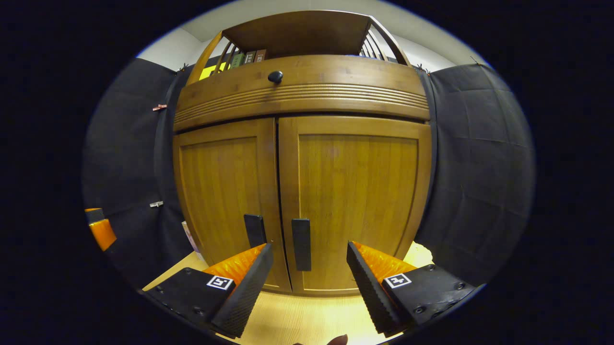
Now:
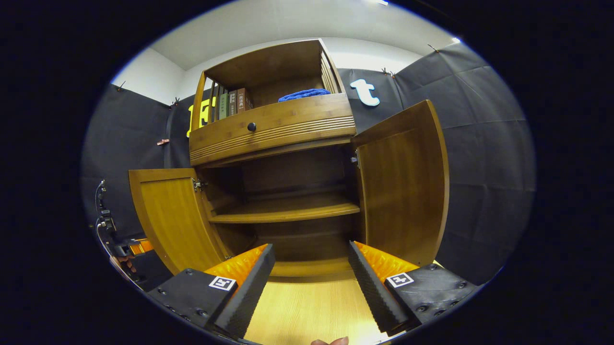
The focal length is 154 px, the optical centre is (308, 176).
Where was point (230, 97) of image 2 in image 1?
[245, 58]
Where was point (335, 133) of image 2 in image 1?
[405, 112]
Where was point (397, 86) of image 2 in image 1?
[432, 84]
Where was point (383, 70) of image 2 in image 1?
[419, 65]
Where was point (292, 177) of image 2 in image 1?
hidden
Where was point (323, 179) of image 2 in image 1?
hidden
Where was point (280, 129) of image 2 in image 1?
[321, 87]
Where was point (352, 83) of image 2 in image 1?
hidden
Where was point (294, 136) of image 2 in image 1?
[343, 100]
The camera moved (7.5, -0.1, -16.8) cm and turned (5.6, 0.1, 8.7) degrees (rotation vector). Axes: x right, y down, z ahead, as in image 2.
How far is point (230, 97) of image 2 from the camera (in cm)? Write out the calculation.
In image 1: (245, 58)
Lens distortion: too large to triangulate
Depth ≈ 63.0 cm
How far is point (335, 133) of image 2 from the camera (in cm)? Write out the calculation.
In image 1: (405, 112)
Lens distortion: too large to triangulate
Depth ≈ 38.9 cm
